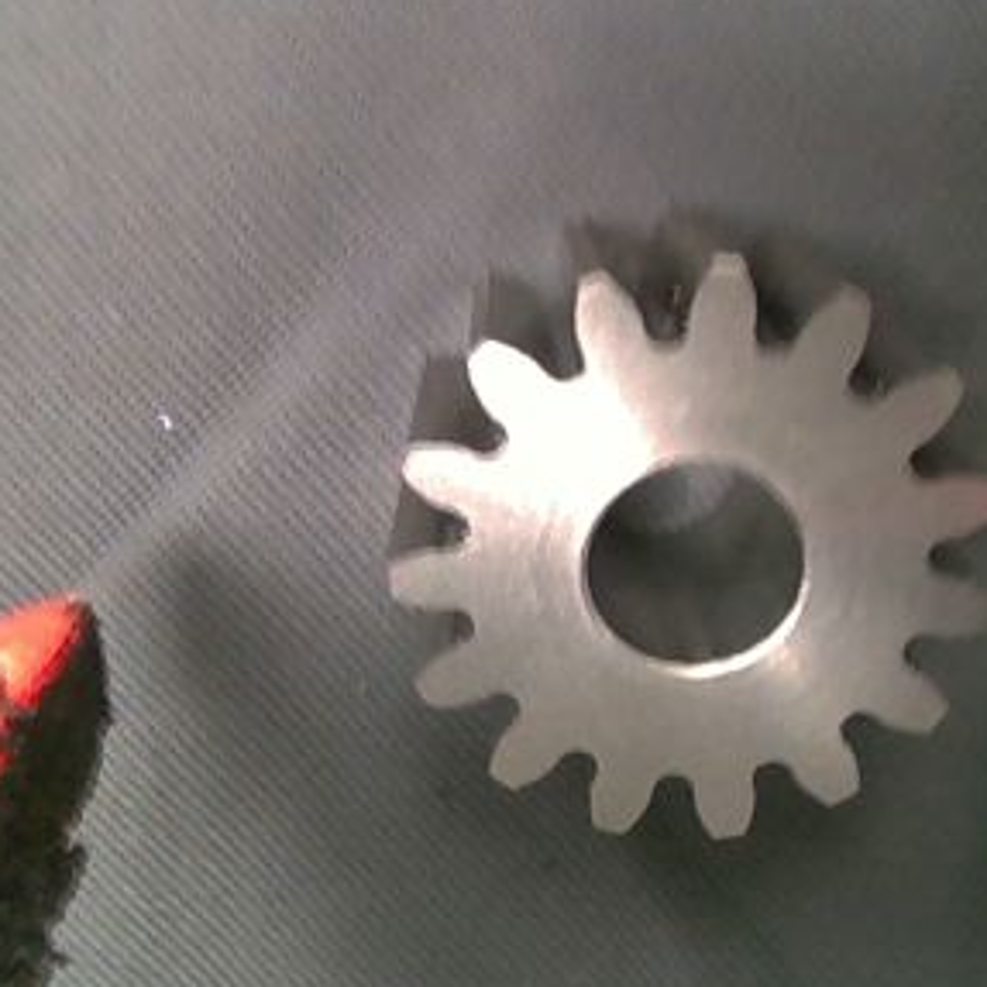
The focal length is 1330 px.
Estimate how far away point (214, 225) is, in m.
0.109
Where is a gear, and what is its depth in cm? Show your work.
Position in the image: (655, 407)
Edges: (671, 771), (729, 255)
Apparent size = sqrt((729 - 671)^2 + (771 - 255)^2) = 519 px
Real size: about 3.6 cm
Depth = focal length * real size / apparent size = 1330 * 3.6 / 519 = 9.2 cm
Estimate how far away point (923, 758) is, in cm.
11.9
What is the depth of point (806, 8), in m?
0.105
